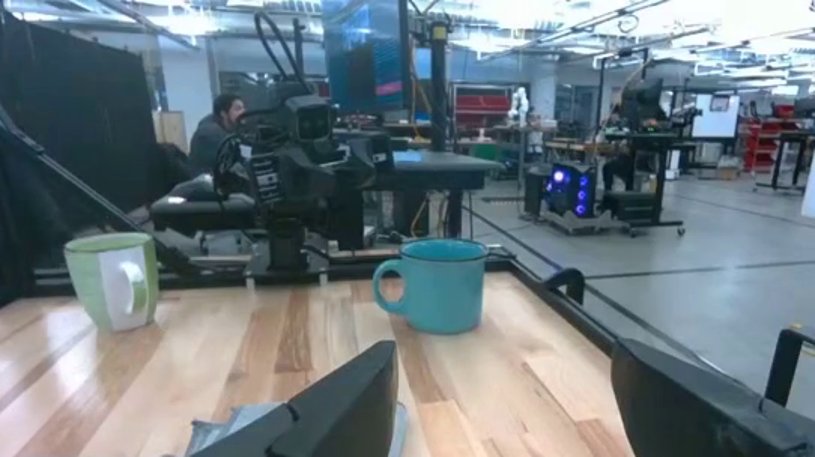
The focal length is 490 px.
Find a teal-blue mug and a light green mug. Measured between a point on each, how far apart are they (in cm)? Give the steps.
Teal-blue mug: at (438, 265), depth: about 56.4 cm
Light green mug: at (112, 260), depth: about 54.5 cm
Offset in the image plane: about 36.7 cm
Depth offset = 56.4 - 54.5 = 1.9 cm
Straight-line distance = sqrt(offset in the image plane^2 + depth offset^2) = sqrt(36.7^2 + 1.9^2) = 36.7 cm
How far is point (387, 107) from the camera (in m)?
1.07
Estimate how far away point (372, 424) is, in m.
0.08
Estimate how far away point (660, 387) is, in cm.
8.5
